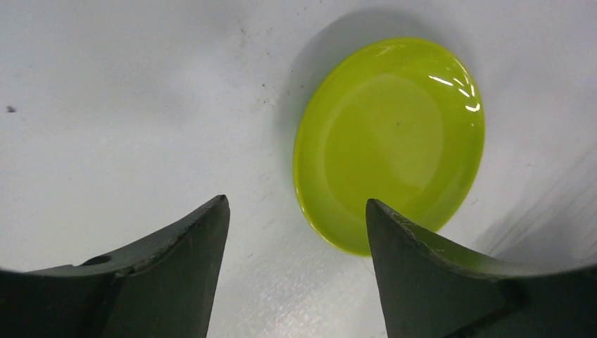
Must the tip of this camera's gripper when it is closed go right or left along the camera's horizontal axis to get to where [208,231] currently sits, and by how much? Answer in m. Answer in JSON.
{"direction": "left", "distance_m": 0.033}

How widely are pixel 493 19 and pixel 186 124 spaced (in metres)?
0.233

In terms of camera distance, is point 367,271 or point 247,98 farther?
point 367,271

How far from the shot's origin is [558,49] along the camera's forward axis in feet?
0.836

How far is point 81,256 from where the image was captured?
17.3 cm

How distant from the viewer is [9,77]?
143 mm

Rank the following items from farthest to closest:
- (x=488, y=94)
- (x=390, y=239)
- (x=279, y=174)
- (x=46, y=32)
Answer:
(x=488, y=94) → (x=279, y=174) → (x=46, y=32) → (x=390, y=239)

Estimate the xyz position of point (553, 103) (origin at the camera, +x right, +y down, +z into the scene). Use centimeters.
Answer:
(22.8, -6.0, 26.9)

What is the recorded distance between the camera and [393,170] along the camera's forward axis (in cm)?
22.4

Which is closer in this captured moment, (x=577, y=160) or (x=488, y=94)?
(x=488, y=94)

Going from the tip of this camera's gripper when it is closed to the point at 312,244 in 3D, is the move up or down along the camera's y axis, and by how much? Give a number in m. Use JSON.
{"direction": "down", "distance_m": 0.038}

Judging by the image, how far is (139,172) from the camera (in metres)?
0.172

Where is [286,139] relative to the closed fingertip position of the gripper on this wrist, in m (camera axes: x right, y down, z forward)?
(-0.006, -0.037, 0.046)

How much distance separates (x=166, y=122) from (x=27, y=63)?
6.6 centimetres

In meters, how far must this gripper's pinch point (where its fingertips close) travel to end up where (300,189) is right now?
0.046

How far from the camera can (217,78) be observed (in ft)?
0.567

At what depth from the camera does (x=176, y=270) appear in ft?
0.288

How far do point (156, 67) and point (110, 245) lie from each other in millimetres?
107

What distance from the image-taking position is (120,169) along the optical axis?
0.552ft

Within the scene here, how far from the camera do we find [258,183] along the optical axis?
0.647 feet

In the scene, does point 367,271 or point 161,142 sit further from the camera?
point 367,271

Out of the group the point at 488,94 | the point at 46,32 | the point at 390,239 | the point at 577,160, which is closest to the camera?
the point at 390,239

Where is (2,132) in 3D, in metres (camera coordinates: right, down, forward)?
(-0.146, -0.018, 0.147)

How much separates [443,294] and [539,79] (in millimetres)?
275

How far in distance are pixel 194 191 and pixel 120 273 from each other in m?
0.126

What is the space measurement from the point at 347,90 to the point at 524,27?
0.542 feet

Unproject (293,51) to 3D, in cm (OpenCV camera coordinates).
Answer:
(-0.4, -7.2, 18.3)
